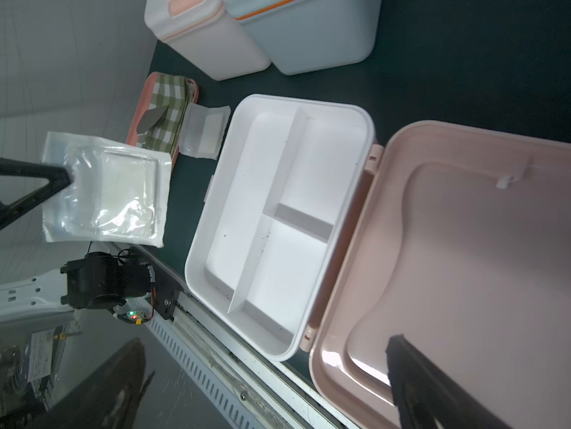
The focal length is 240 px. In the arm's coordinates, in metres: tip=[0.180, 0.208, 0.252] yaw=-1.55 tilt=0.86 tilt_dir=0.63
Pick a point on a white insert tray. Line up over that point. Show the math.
White insert tray: at (297, 146)
Going straight down, the gripper lands at: (350, 309)
Error right in the image ≈ -0.043 m
Error up in the image ≈ 0.148 m
Image right, in the arm's axes = (cos(yaw), sin(yaw)) = (cos(-1.55), sin(-1.55)) = (0.021, -1.000)
Image up, in the arm's axes = (-sin(yaw), cos(yaw)) = (1.000, 0.021)
Move = error right × image right + error up × image up = -0.043 × (0.021, -1.000) + 0.148 × (1.000, 0.021) = (0.147, 0.046) m
Target = tip + move = (0.180, 0.208) + (0.147, 0.046) = (0.327, 0.254) m
Length of the move = √(0.147² + 0.046²) = 0.154 m
Lined up before moving (within 0.02 m)? 0.154 ≥ 0.02, so no
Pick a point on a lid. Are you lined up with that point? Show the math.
Lid: at (173, 17)
Going straight down, the gripper lands at: (350, 309)
Error right in the image ≈ -0.199 m
Error up in the image ≈ 0.346 m
Image right, in the arm's axes = (cos(yaw), sin(yaw)) = (cos(-1.55), sin(-1.55)) = (0.021, -1.000)
Image up, in the arm's axes = (-sin(yaw), cos(yaw)) = (1.000, 0.021)
Move = error right × image right + error up × image up = -0.199 × (0.021, -1.000) + 0.346 × (1.000, 0.021) = (0.342, 0.206) m
Target = tip + move = (0.180, 0.208) + (0.342, 0.206) = (0.522, 0.414) m
Length of the move = √(0.342² + 0.206²) = 0.399 m
Lined up (within 0.02 m)? 0.399 ≥ 0.02, so no
